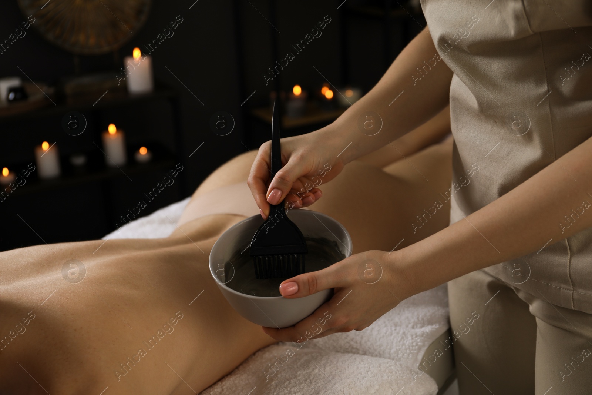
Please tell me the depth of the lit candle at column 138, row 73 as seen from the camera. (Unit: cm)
196.1 centimeters.
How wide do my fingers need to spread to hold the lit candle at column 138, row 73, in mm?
64 millimeters.
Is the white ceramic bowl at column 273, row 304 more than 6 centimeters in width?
Yes.
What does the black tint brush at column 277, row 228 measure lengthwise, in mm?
189 millimeters.
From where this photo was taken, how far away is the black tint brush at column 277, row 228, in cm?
86.2 centimeters.
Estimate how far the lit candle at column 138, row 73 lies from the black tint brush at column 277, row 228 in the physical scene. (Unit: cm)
120.8 centimeters.
